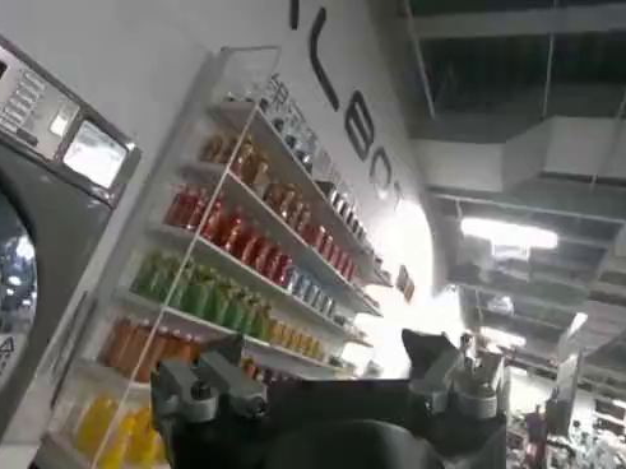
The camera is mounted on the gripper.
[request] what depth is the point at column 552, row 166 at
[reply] Approx. 5.22m.
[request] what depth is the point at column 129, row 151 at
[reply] Approx. 0.85m.
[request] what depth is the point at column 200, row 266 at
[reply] Approx. 2.12m.
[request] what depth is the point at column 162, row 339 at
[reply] Approx. 2.02m.
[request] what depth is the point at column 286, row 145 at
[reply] Approx. 2.18m.
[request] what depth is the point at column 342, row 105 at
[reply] Approx. 3.41m.
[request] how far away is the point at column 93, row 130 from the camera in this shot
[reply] Approx. 0.76m.
